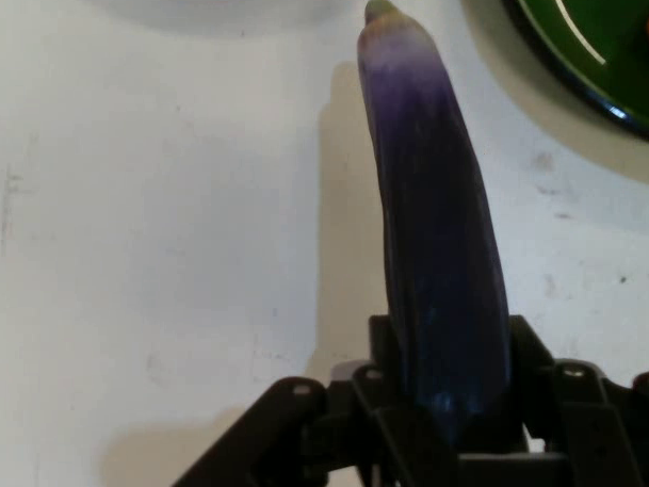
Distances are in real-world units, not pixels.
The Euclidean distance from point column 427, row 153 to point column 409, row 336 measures 4.5 cm.
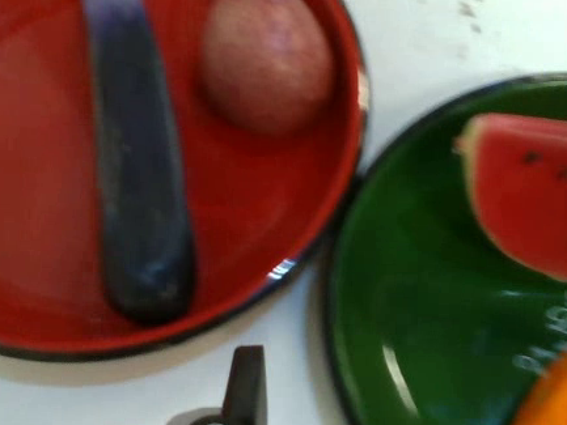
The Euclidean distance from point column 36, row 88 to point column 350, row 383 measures 21.5 cm.
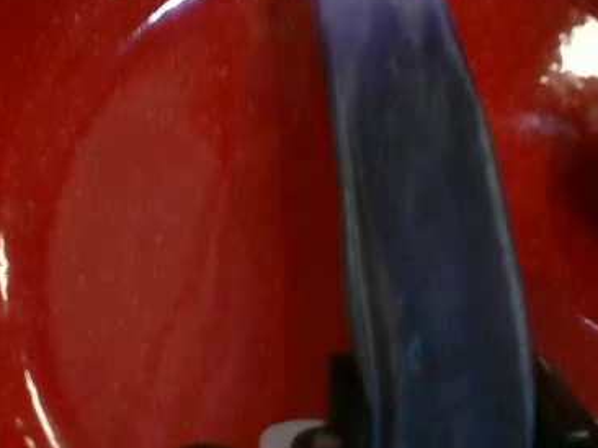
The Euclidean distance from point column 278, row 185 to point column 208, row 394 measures 5.6 cm.
